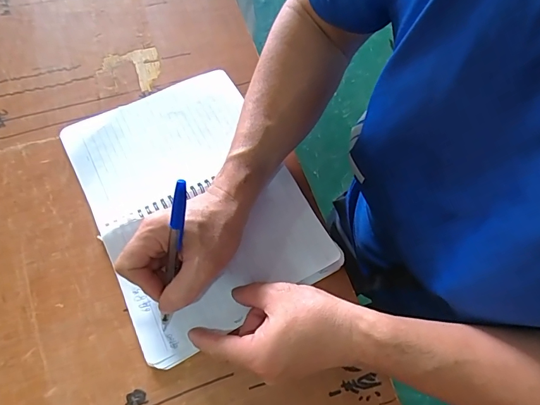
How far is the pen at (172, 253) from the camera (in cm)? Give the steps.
Opposite edges: (182, 179), (166, 326)
Real size across the line of sight ~ 12.5 cm
Size in the image = sqrt((182 - 166)**2 + (326 - 179)**2) = 148 px
Focal length ~ 380 px
Distance = focal length * real size / size in the image = 380 * 12.5 / 148 = 32.1 cm
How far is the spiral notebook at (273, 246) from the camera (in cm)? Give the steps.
Opposite edges: (151, 94), (240, 326)
Real size across the line of sight ~ 26.4 cm
Size in the image = sqrt((240 - 151)**2 + (326 - 94)**2) = 248 px
Distance = focal length * real size / size in the image = 380 * 26.4 / 248 = 40.5 cm
